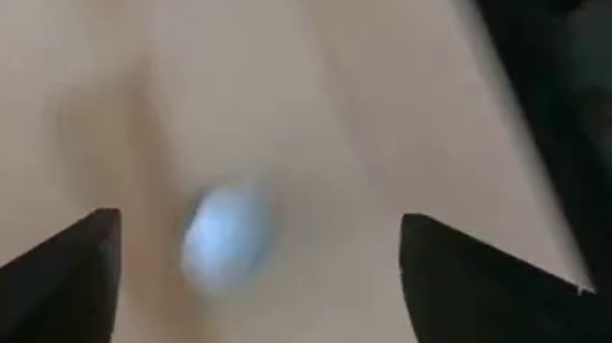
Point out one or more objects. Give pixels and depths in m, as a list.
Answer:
- small white-capped bottle (227, 236): 0.128 m

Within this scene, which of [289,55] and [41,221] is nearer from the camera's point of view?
[41,221]

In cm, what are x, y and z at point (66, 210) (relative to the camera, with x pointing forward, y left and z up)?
(15.3, 6.5, -1.1)

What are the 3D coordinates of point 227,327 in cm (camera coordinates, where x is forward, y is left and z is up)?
(16.7, 2.3, -4.4)

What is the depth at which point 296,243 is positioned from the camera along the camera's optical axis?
0.17 metres

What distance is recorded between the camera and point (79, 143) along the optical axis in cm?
15.4

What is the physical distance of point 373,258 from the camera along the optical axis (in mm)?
180

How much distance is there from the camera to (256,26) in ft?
0.56

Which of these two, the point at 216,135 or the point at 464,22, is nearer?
the point at 216,135

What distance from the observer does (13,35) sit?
0.15m

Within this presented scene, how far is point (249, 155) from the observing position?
0.17 meters

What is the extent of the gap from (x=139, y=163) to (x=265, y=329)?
0.06 m

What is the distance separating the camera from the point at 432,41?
0.612ft

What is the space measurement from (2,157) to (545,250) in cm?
16.4

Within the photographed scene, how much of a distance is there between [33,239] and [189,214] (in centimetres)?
4.2

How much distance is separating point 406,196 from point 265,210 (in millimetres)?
43

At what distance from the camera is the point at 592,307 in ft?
0.26
